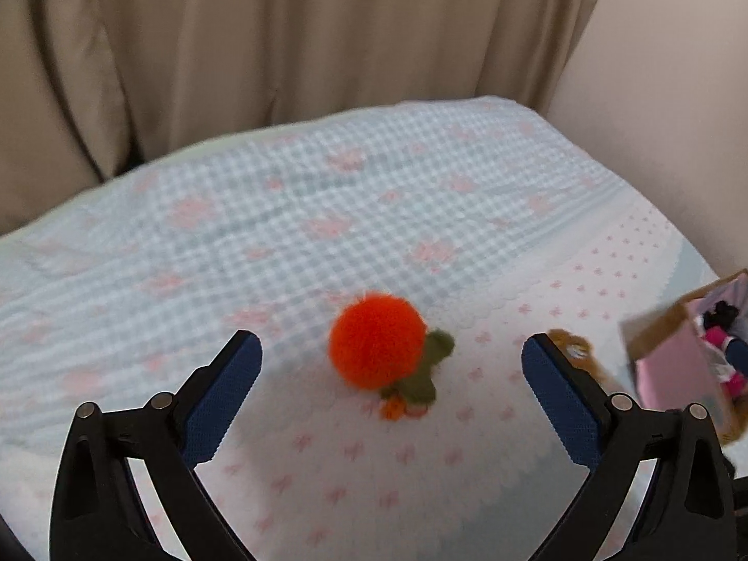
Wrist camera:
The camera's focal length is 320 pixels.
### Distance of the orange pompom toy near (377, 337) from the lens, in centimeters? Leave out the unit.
21.2

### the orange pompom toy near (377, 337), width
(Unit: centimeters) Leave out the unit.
7.2

